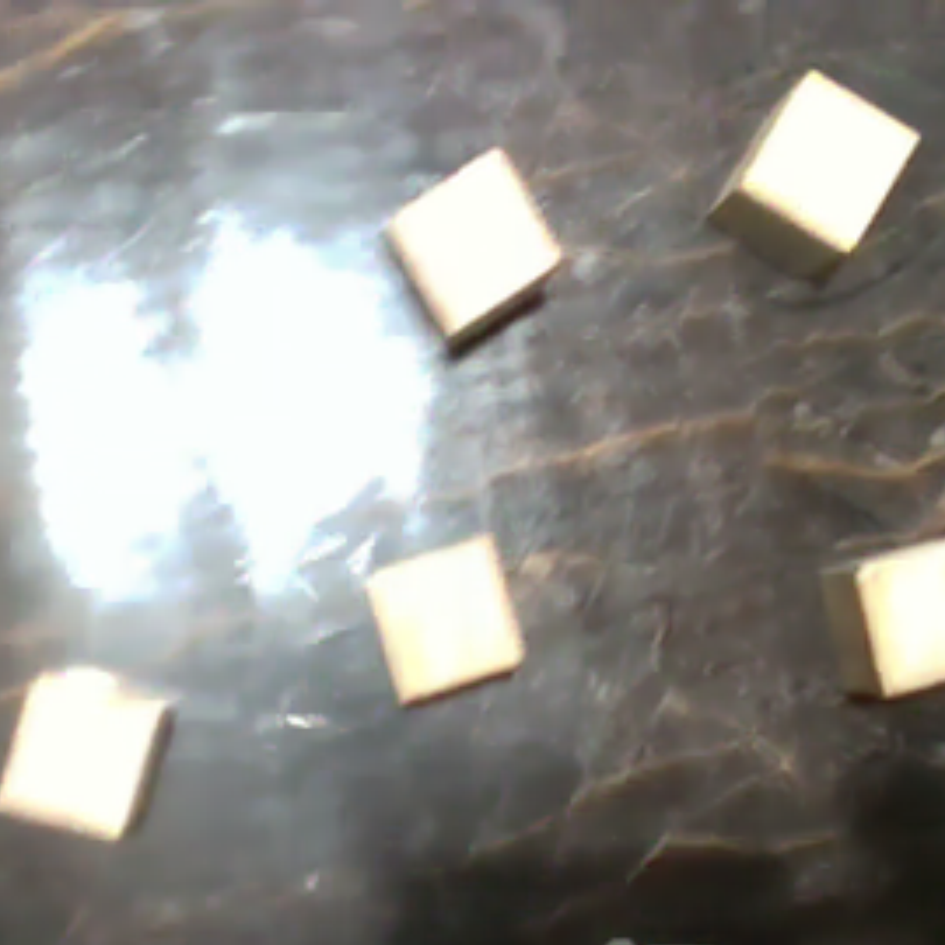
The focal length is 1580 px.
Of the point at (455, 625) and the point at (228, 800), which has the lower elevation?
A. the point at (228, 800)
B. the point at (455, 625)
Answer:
A.
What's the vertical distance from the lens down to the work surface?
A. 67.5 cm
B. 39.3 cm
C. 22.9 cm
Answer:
B.
